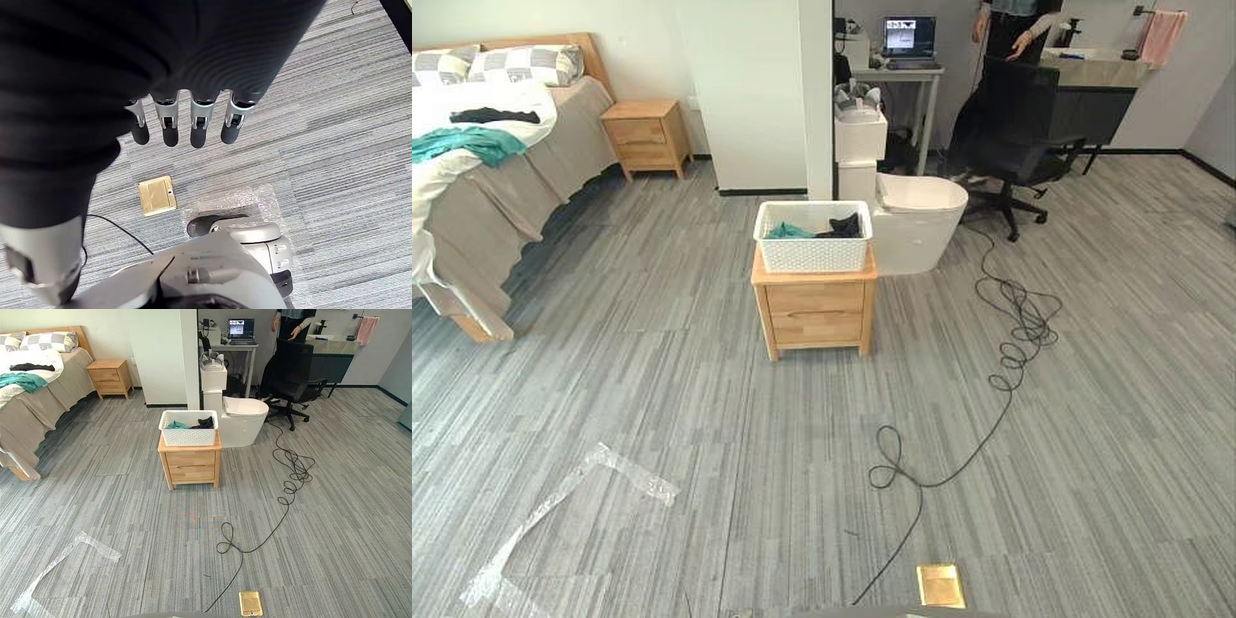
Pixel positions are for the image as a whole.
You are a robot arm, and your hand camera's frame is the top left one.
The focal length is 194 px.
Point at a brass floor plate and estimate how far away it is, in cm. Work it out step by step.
Position in the image: (156, 194)
Opposite edges: (152, 179), (160, 212)
Size in the image = √((160 − 152)² + (212 − 179)²) = 34 px
Real size ≈ 10.9 cm
Distance from the camera = focal length × real size ÷ size in the image = 194 × 10.9 ÷ 34 = 62.2 cm
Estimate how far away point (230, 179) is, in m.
0.607
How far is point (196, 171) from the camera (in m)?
0.622
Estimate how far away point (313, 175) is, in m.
0.586
